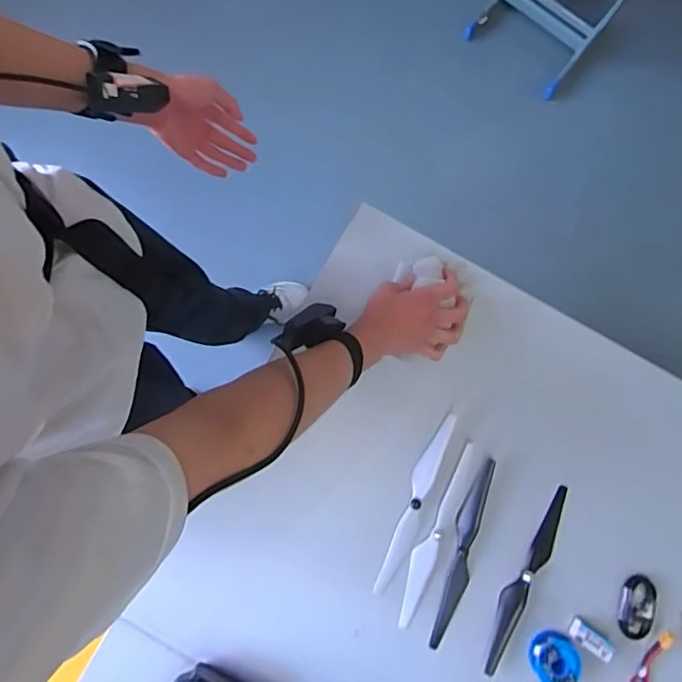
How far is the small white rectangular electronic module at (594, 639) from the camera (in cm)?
66.4
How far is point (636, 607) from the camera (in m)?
0.669
